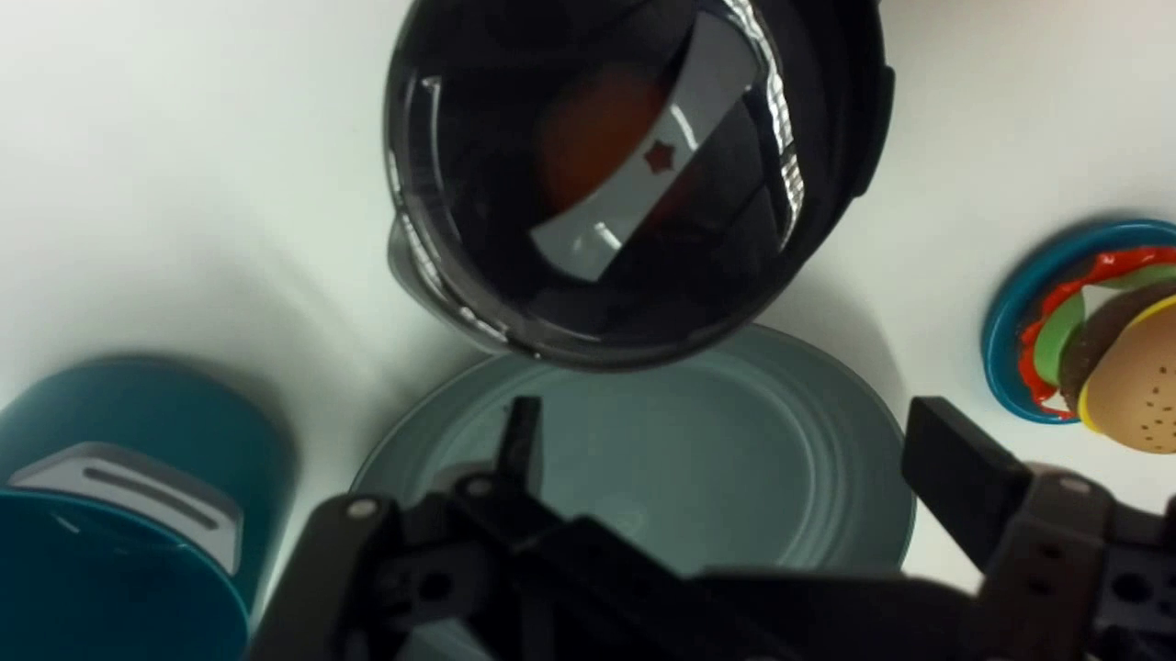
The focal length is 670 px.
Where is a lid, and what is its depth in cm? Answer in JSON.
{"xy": [630, 157], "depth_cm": 16.1}
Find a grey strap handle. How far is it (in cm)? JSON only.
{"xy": [582, 237], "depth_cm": 16.6}
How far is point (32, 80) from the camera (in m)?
0.214
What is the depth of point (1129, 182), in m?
0.281
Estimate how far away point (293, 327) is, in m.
0.269
